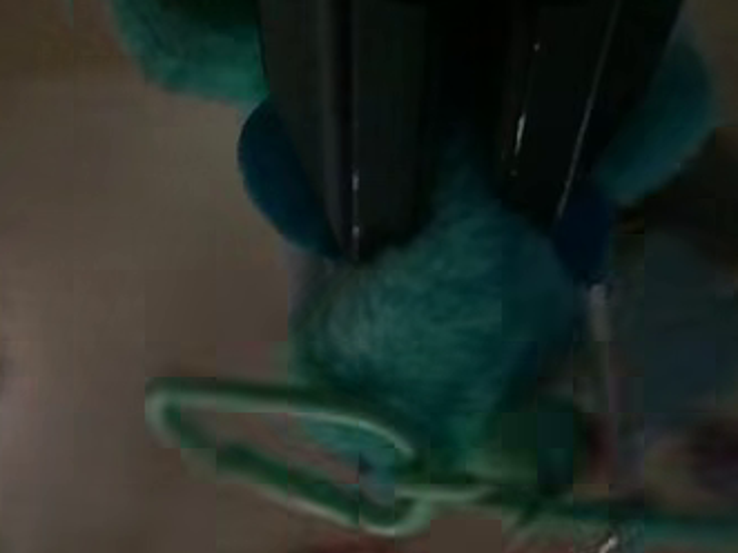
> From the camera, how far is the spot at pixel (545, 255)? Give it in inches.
3.3 in
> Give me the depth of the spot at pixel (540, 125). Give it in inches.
3.0 in
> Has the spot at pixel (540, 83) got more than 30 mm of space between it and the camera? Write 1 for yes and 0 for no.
1
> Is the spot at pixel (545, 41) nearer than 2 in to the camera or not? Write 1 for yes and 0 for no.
0
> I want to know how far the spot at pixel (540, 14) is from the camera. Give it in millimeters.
68 mm
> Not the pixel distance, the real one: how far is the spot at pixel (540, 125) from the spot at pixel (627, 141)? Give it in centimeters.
1.3 cm
